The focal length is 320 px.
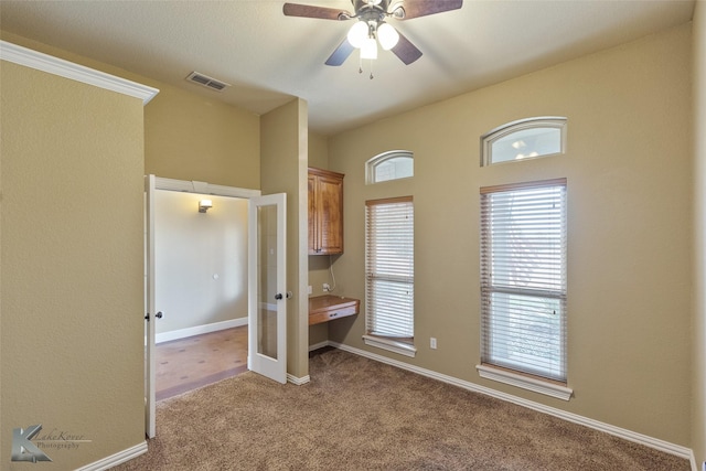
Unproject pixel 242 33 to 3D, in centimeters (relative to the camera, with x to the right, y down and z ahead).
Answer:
(-83, -151, 243)

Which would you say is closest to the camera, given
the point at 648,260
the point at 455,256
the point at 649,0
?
the point at 649,0

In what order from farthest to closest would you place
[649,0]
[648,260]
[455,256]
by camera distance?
[455,256] > [648,260] > [649,0]

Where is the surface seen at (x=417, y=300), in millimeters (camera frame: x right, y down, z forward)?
(763, 769, 3840)

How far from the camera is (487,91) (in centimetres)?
328

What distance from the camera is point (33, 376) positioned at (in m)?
2.04

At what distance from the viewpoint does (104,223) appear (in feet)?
7.60

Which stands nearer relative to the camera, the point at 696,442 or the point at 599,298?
the point at 696,442

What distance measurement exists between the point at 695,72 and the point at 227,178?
408 centimetres

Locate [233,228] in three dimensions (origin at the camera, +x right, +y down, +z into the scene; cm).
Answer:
(-235, -13, 639)

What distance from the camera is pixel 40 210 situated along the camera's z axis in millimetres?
2070

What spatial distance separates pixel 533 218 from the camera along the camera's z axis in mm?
3043

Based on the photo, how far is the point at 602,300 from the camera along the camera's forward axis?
8.74ft

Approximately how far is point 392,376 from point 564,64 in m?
3.53

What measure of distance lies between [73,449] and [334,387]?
2123 mm

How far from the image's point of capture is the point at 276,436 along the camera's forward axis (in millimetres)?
2617

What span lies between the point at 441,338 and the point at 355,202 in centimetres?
206

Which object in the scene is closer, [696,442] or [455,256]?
[696,442]

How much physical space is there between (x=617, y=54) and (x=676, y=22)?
35 cm

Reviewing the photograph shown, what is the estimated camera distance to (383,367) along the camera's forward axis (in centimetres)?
399

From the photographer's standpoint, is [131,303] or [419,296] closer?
[131,303]

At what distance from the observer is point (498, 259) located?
3.28m

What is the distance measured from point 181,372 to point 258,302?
1288mm
